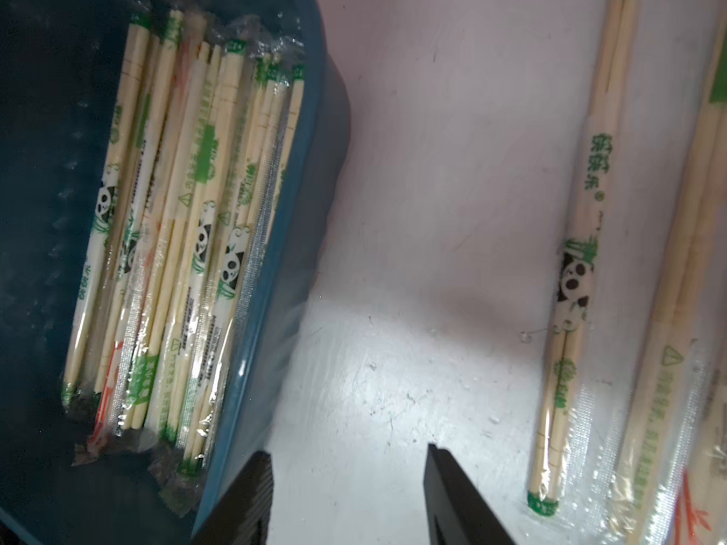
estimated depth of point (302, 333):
18.2 cm
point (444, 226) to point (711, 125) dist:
9.4 cm
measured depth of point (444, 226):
15.6 cm
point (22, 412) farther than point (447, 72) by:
5.0 cm
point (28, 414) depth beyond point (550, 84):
6.2 cm
